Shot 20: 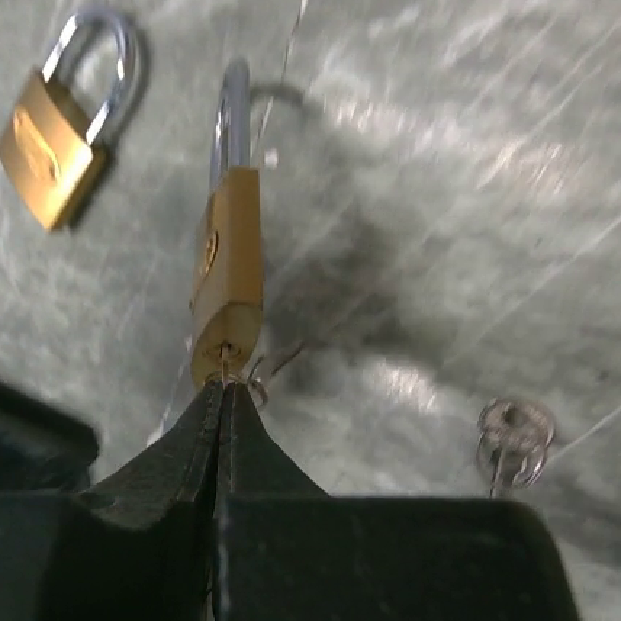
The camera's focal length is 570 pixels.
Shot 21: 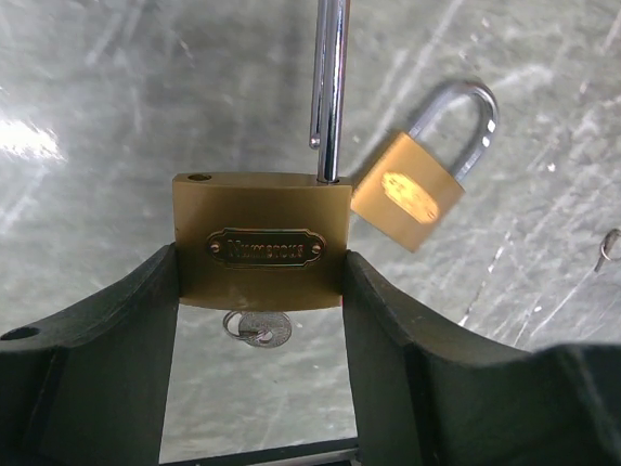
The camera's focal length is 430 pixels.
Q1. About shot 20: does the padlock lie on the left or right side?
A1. Left

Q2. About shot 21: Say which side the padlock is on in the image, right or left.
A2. Right

